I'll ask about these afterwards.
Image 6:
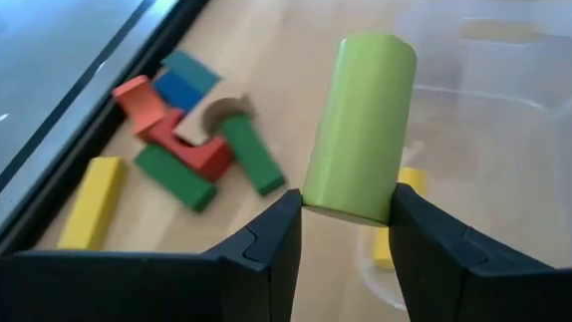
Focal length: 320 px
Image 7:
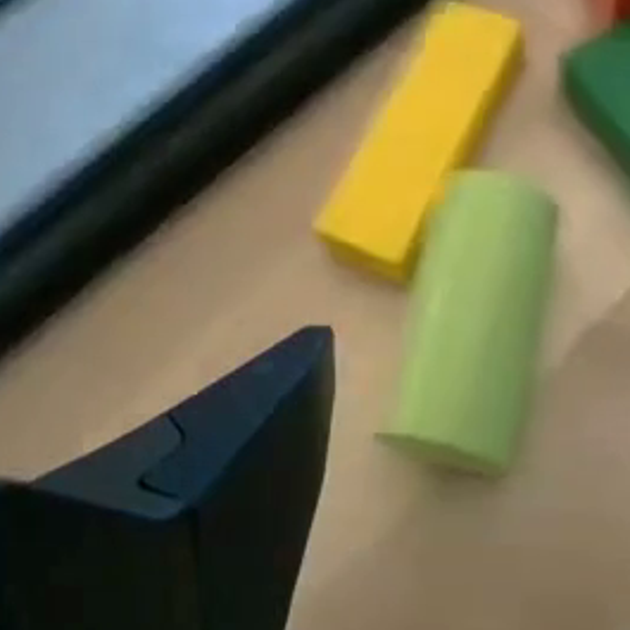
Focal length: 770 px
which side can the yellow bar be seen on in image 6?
left
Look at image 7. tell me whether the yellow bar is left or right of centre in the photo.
right
